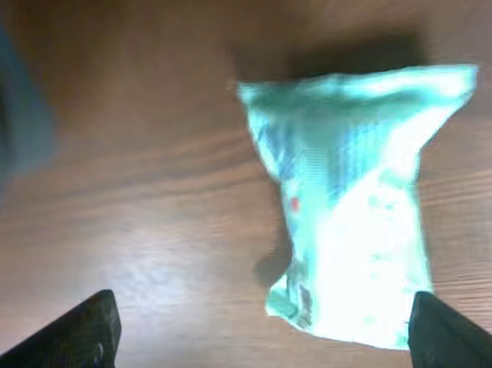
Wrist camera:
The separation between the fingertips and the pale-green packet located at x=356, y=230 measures 5.7 centimeters.
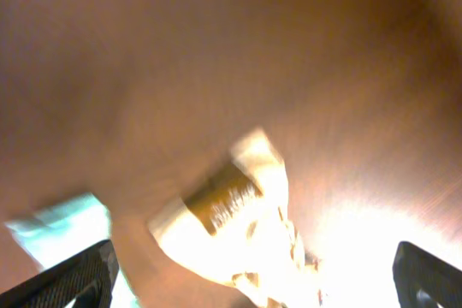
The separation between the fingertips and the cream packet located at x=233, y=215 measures 18.4 centimeters.
